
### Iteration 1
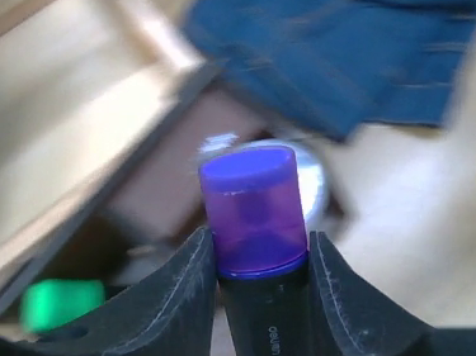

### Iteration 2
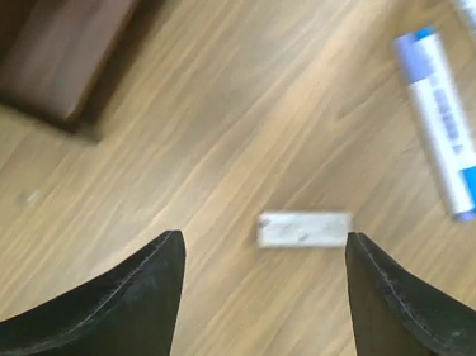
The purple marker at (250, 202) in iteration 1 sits 129 mm from the camera.
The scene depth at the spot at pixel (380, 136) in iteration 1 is 433 mm.

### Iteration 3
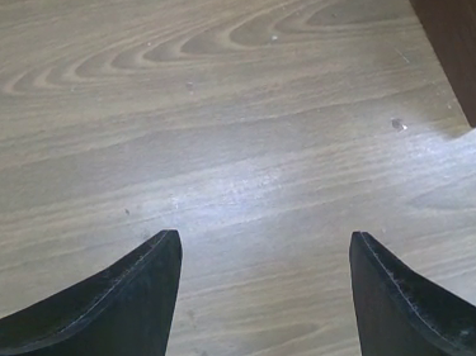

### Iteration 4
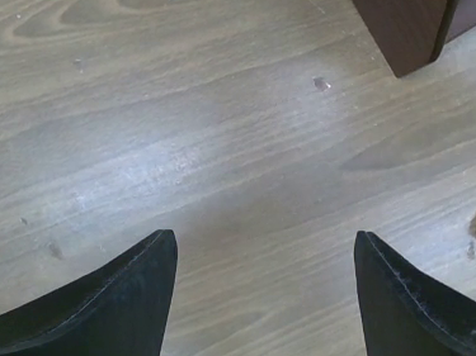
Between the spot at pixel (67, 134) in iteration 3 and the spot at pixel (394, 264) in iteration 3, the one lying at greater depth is the spot at pixel (67, 134) in iteration 3.
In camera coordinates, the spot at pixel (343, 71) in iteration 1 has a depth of 436 mm.
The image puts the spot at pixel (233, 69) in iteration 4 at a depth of 317 mm.
